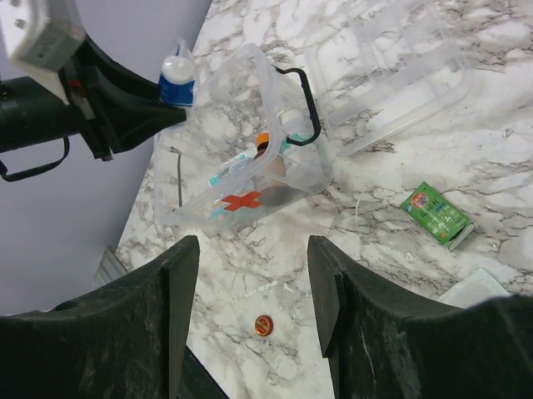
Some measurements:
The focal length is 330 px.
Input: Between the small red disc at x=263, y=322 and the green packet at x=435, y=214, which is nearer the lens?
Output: The green packet is in front.
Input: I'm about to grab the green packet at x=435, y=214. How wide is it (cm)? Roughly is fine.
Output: Roughly 3 cm.
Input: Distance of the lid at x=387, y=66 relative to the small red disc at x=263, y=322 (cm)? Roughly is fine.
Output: ~35 cm
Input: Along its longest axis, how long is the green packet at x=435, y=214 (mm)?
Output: About 61 mm, I think.
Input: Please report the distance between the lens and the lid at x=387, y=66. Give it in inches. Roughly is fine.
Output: I'd estimate 15 in.
